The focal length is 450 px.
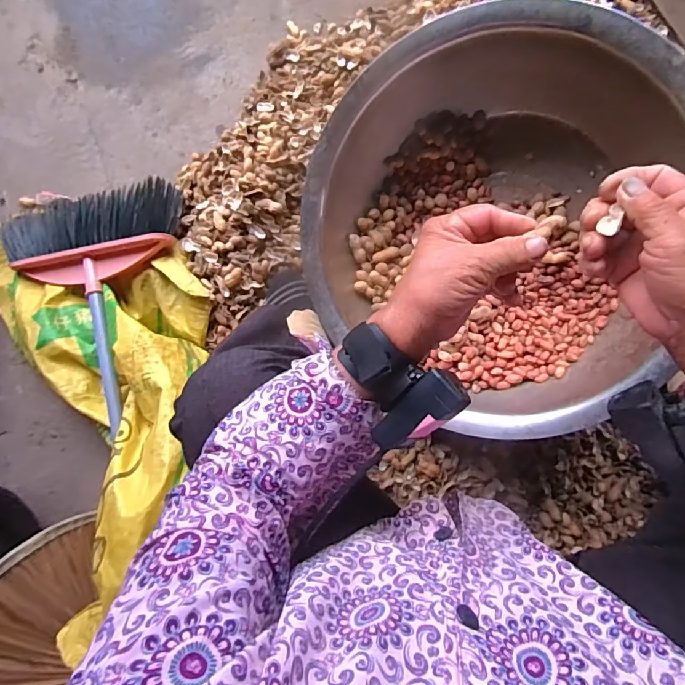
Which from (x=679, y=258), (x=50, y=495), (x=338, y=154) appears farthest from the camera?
(x=50, y=495)

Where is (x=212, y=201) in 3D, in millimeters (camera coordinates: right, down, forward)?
(-209, -233, 739)

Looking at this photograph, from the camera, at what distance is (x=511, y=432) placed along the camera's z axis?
507 millimetres

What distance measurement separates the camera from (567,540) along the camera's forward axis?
2.095ft

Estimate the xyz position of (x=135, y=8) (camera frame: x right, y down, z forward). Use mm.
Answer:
(-365, -593, 784)

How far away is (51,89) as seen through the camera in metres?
0.86

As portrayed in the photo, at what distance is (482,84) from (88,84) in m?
0.73

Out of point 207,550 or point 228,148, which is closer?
point 207,550

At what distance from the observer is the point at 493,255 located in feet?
0.95

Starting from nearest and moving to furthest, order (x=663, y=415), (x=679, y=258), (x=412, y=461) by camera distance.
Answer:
(x=679, y=258)
(x=663, y=415)
(x=412, y=461)

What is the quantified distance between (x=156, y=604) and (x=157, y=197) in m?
0.63

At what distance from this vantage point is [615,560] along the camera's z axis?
0.39 m

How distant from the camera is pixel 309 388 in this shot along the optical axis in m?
0.32

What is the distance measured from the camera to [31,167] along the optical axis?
898 millimetres

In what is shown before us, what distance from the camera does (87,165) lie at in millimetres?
854

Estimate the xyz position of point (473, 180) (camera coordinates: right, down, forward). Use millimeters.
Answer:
(179, -222, 586)

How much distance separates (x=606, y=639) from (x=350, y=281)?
0.47m

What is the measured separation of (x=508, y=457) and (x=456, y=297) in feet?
1.36

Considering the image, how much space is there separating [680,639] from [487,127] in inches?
22.08

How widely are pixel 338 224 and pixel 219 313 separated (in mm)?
263

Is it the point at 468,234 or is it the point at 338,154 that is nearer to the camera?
the point at 468,234

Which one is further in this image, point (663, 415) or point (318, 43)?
point (318, 43)

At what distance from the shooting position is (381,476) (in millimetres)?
689
